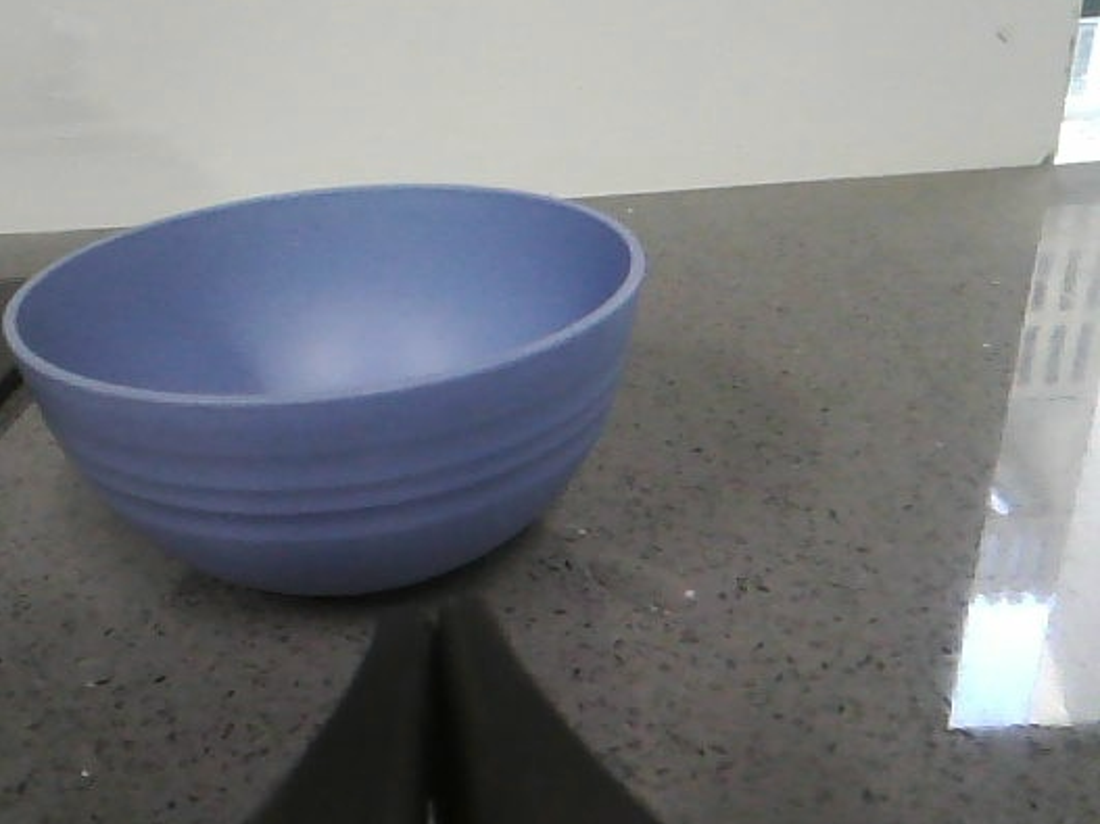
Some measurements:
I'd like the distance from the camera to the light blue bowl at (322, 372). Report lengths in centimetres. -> approx. 31.9 cm
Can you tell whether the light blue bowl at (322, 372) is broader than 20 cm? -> nope
